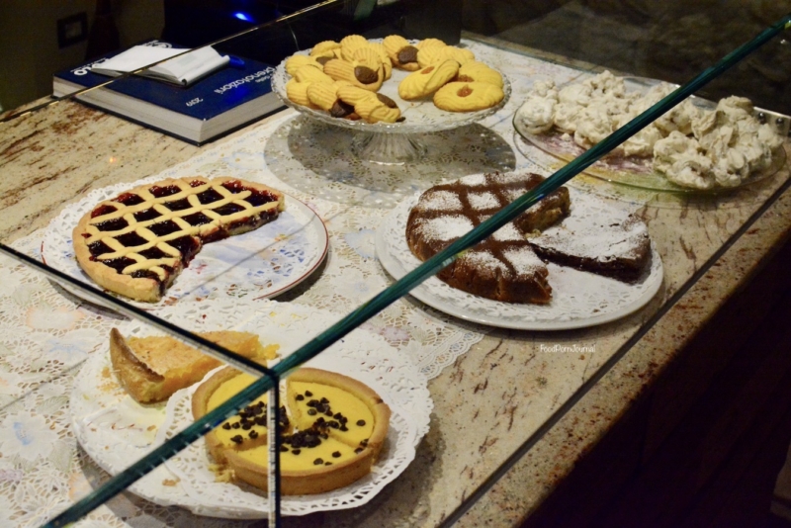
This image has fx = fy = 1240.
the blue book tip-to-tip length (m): 0.31
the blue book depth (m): 1.65
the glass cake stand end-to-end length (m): 0.29
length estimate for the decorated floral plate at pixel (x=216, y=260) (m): 0.31
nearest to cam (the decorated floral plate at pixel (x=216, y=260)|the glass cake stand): decorated floral plate
